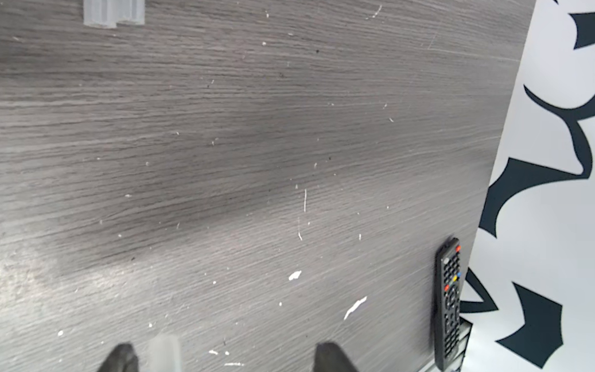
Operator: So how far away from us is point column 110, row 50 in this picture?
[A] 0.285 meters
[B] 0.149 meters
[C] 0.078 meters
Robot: [B]
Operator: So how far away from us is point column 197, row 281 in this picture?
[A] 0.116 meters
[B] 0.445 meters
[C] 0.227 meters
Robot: [C]
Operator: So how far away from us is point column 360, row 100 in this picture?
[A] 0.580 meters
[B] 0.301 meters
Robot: [B]
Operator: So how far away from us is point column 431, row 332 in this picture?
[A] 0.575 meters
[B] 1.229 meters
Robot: [A]
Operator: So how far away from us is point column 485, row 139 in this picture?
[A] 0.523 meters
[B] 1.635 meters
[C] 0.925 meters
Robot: [A]
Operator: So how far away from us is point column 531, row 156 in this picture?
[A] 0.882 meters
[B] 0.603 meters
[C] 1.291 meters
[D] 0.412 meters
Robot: [B]
